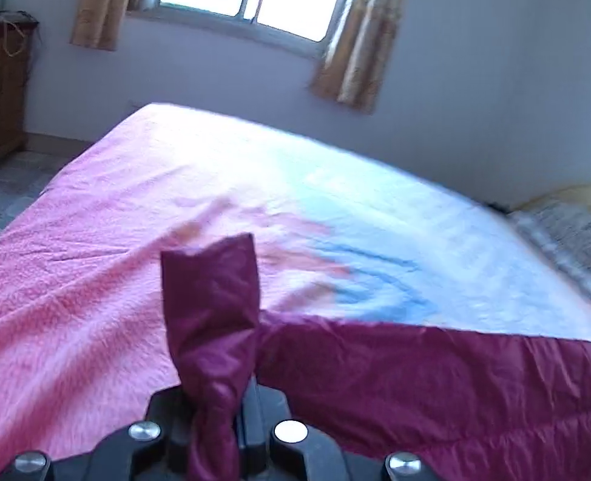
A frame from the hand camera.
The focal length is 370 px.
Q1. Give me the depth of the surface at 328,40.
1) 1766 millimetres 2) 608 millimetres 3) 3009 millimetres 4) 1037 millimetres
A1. 1

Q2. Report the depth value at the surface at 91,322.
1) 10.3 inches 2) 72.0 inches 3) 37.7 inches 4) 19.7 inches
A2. 1

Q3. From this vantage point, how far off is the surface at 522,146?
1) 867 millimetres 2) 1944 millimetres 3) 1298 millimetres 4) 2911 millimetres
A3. 2

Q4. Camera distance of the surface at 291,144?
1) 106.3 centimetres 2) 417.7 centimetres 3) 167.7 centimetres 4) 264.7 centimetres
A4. 1

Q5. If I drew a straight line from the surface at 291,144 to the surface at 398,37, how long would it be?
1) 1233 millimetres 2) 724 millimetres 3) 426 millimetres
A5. 1

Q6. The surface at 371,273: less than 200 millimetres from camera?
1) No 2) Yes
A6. 1

